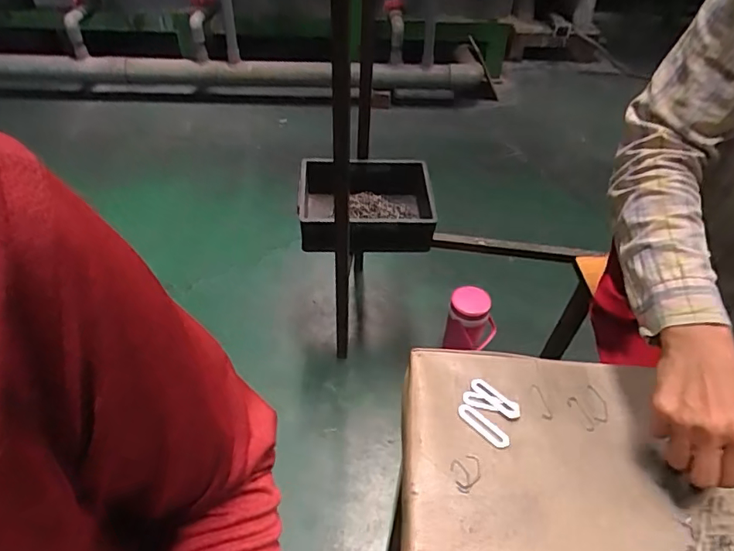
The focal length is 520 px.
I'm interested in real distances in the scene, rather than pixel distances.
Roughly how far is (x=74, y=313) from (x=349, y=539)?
1.171 metres

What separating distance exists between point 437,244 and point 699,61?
3.055ft

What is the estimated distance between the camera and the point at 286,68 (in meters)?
2.404

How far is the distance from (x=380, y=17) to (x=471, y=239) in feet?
4.993

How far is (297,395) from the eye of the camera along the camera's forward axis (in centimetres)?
149.2

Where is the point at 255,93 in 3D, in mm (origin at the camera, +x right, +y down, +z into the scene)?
(-542, -886, 2519)

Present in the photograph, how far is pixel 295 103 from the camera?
7.945 feet

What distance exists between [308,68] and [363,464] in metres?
1.773

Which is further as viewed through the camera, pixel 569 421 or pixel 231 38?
pixel 231 38

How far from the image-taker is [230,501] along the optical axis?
0.300m

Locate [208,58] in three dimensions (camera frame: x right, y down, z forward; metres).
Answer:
(-0.780, -1.066, 2.545)

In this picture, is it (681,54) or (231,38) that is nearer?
(681,54)

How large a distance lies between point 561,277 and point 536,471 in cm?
124.5

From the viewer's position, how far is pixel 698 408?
41.6 cm

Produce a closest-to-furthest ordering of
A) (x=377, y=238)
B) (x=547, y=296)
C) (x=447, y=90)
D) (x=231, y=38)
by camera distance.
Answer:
(x=377, y=238) → (x=547, y=296) → (x=231, y=38) → (x=447, y=90)

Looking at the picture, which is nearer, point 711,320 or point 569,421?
point 711,320

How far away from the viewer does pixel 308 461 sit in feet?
4.417

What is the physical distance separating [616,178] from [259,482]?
477 mm

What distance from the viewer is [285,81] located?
2427mm

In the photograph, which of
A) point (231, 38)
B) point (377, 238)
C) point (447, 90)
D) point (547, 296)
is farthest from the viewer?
point (447, 90)

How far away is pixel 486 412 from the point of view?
0.506m

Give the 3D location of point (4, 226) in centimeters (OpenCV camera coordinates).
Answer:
(-10.6, -1.4, 15.1)

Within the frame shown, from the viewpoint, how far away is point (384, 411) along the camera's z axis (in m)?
1.353
